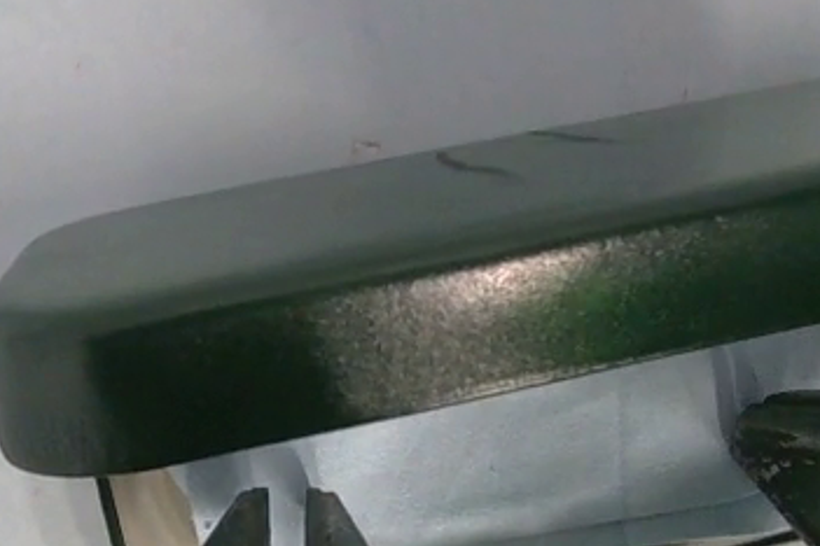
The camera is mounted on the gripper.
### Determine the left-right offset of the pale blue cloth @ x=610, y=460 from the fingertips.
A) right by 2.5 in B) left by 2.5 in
A)

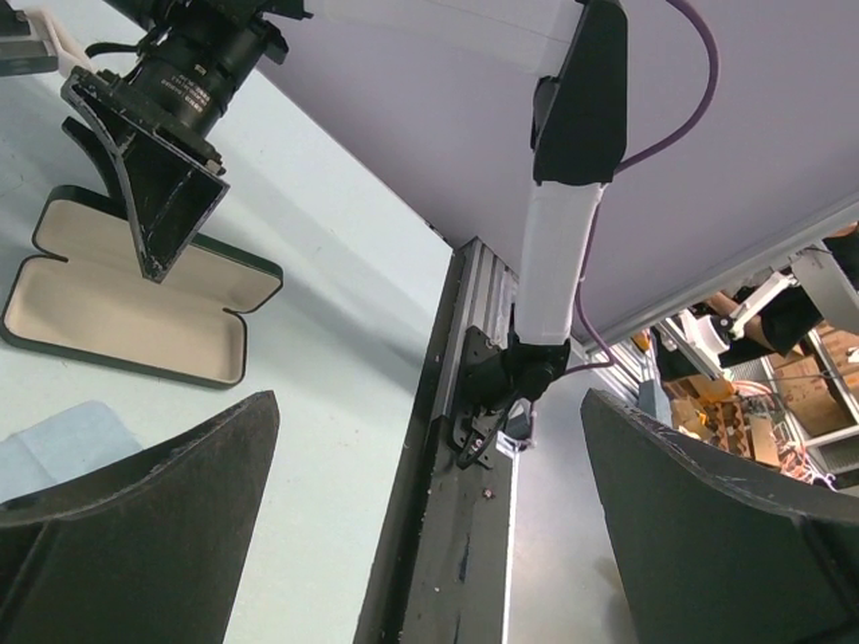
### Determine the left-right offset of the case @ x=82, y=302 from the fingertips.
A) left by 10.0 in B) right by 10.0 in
A)

